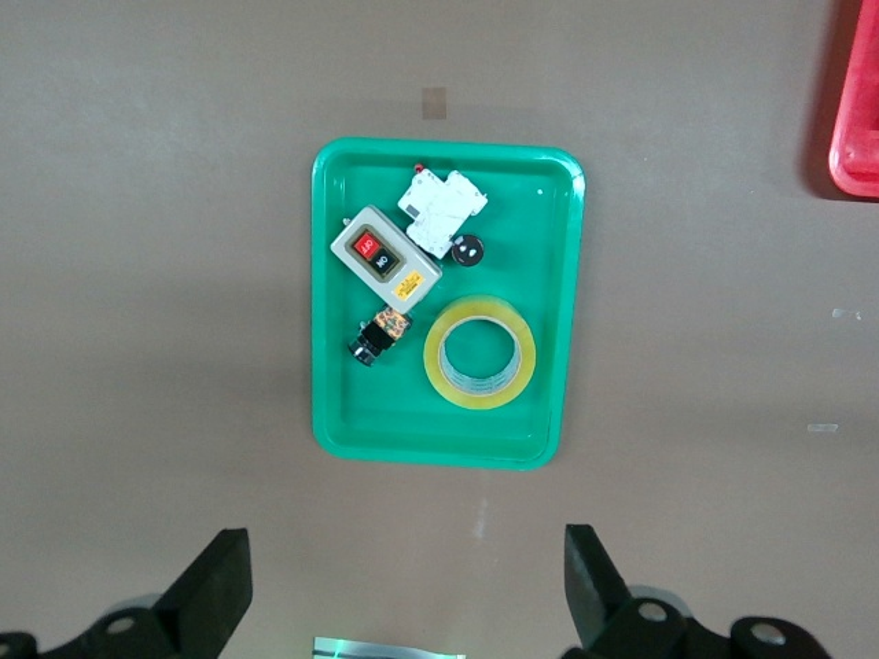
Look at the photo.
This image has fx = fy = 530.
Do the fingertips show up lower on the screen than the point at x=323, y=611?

No.

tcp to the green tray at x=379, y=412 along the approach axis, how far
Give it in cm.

About 42.8 cm along the axis.

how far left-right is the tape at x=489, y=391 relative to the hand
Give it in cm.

Just about 5.6 cm right.

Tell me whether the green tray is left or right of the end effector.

Going by the photo, left.

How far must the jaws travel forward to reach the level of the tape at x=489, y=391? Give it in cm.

About 37.6 cm, forward only.

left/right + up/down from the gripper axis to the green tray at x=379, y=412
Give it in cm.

It's 6.2 cm left and 6.2 cm down.

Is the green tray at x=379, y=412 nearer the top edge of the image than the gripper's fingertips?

Yes.

